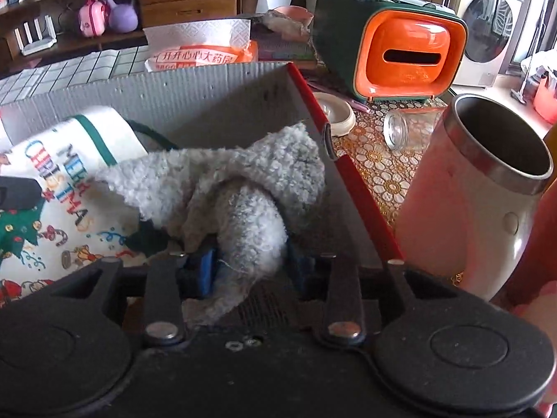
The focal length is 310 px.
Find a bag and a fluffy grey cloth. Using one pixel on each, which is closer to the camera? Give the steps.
Bag: pixel (54, 185), depth ≈ 16.0 cm
Fluffy grey cloth: pixel (236, 185), depth ≈ 13.7 cm
Compare the depths: 13.7 < 16.0
Closer to the camera: fluffy grey cloth
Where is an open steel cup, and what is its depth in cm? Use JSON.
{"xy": [480, 193], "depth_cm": 13.6}
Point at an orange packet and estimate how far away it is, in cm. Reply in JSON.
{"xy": [199, 52], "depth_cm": 31.7}
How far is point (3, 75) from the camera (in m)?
1.453
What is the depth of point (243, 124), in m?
0.273
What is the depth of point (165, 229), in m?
0.150
